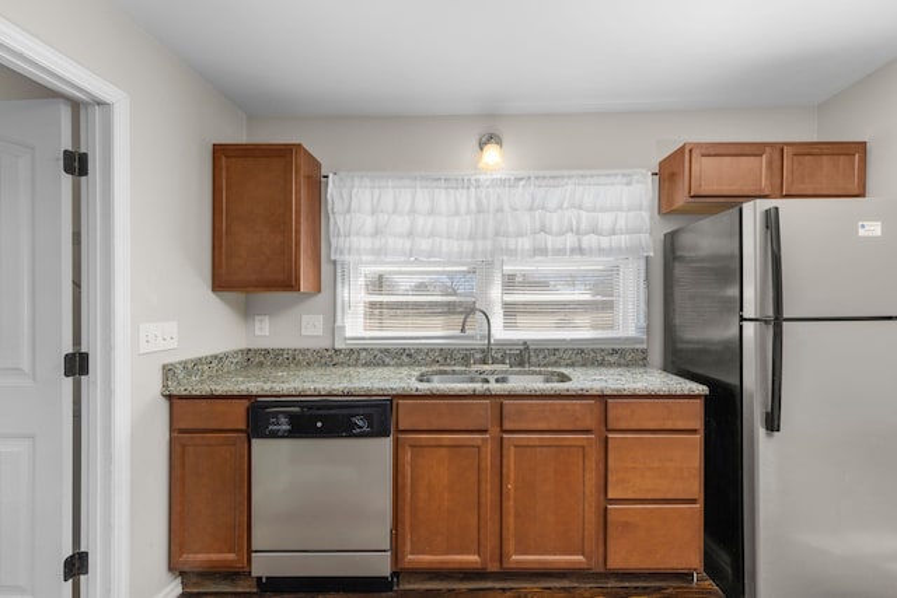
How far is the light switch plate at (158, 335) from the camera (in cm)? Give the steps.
Edges: (138, 337), (178, 337)
Real size ≈ 17.0 cm
Size in the image = 178 - 138 = 40 px
Focal length ≈ 510 px
Distance from the camera = focal length * real size / size in the image = 510 * 17.0 / 40 = 216.8 cm
